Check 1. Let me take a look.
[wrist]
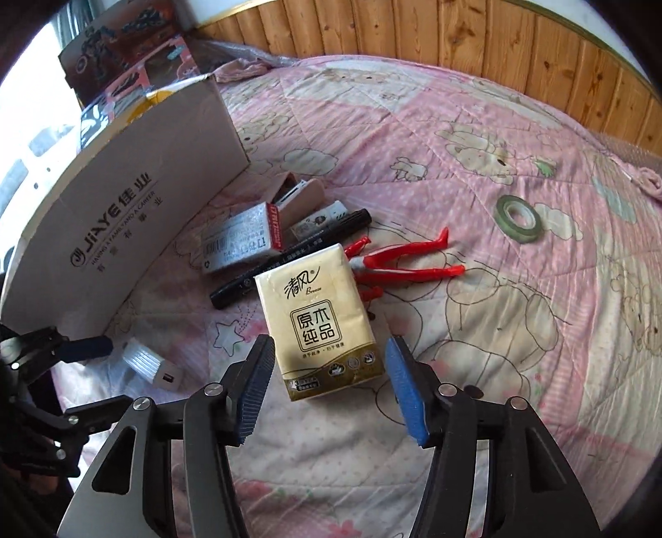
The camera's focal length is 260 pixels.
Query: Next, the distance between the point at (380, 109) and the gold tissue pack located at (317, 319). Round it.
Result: 12 in.
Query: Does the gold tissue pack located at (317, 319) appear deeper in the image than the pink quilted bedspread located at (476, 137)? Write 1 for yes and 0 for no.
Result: 0
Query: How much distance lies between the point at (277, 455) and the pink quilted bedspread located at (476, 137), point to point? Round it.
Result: 15 in.
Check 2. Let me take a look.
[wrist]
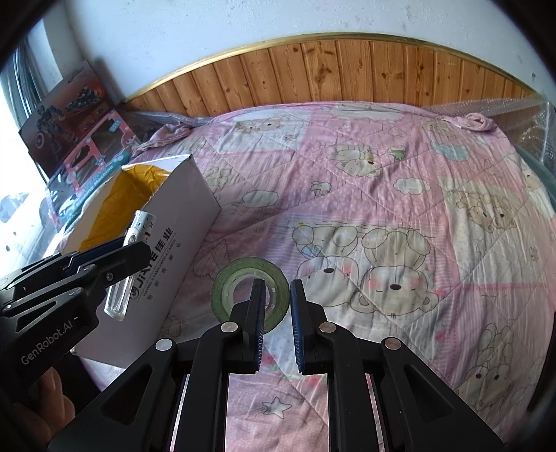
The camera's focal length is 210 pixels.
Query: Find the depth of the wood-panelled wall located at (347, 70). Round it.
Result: 17 in.
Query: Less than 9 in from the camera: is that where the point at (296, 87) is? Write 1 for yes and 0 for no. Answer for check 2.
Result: 0
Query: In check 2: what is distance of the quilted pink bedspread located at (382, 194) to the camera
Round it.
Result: 12 in.
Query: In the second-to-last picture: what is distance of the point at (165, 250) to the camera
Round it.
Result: 9 in.
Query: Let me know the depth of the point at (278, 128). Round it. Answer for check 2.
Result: 20 in.
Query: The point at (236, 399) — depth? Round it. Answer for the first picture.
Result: 3 in.
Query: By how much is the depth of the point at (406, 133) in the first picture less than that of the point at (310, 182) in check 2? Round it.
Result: 4 in.
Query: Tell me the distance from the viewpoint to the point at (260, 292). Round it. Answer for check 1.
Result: 6 in.
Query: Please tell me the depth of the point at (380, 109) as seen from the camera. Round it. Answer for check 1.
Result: 12 in.
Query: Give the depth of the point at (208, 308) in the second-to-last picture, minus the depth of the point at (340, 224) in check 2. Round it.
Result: -5 in.
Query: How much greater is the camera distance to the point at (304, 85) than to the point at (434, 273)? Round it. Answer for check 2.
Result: 12 in.
